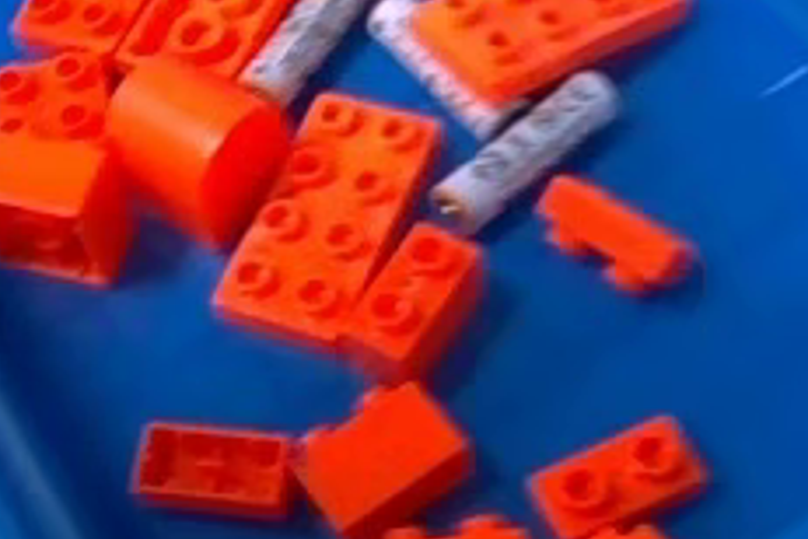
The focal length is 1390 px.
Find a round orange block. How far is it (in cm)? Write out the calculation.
Location: (201, 141)
Opposite edges: (111, 109), (267, 187)
Apparent size = √((267 - 111)² + (187 - 109)²) = 174 px
Actual size ≈ 3.9 cm
Distance from the camera = focal length × actual size / apparent size = 1390 × 3.9 / 174 = 31.2 cm
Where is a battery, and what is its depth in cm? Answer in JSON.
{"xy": [582, 106], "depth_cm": 30.6}
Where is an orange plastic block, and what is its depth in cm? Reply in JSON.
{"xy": [543, 19], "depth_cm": 31.9}
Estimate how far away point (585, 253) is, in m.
0.30
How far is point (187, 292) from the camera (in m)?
0.31
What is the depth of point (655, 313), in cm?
28.6
